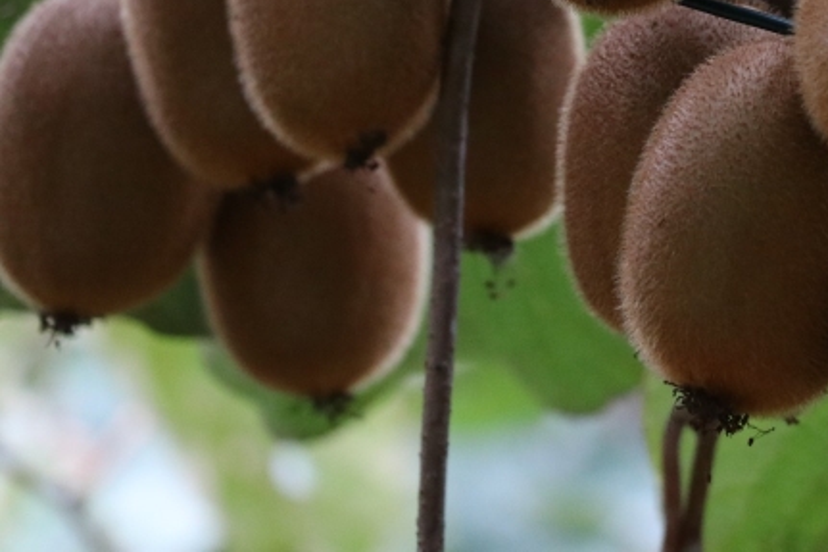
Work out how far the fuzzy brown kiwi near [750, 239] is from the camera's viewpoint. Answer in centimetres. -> 44.2 centimetres.
